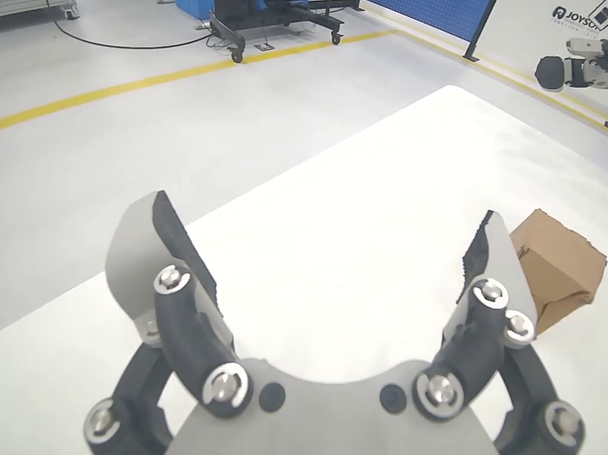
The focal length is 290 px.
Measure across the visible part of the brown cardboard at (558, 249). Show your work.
Real size ≈ 9.6 cm
Edge pixels: (550, 216), (575, 309)
Size in pixels = √((575 - 550)² + (309 - 216)²) = 96 px
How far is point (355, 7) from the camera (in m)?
3.390
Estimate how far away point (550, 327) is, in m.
0.299
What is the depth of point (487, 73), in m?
2.657
